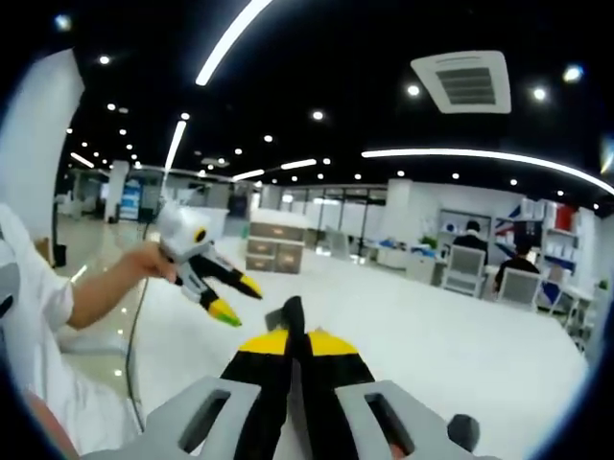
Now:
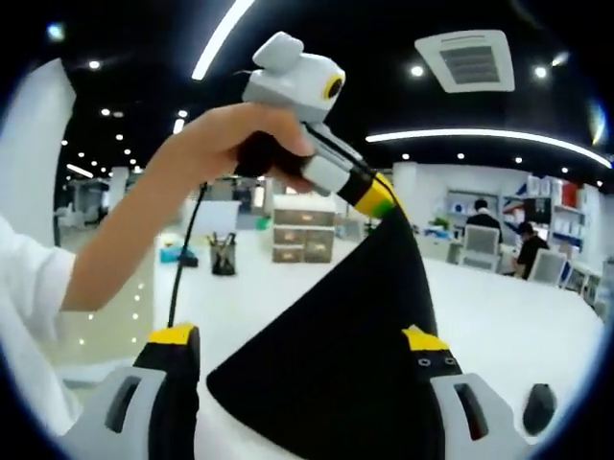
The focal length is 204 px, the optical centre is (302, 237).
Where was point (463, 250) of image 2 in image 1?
[447, 270]
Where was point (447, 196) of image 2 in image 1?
[439, 215]
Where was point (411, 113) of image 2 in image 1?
[407, 131]
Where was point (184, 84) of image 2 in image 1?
[188, 88]
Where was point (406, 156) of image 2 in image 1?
[401, 173]
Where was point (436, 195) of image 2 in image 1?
[427, 214]
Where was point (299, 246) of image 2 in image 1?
[270, 257]
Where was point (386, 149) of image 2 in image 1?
[382, 164]
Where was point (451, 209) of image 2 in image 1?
[442, 228]
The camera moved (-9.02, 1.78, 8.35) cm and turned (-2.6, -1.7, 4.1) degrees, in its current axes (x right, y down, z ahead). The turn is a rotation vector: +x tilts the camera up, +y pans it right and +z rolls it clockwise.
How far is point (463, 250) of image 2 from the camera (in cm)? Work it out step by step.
In image 1: (447, 270)
Lens distortion: too large to triangulate
Depth ≈ 181.0 cm
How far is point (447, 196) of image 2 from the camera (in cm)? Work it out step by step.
In image 1: (439, 215)
Lens distortion: too large to triangulate
Depth ≈ 418.9 cm
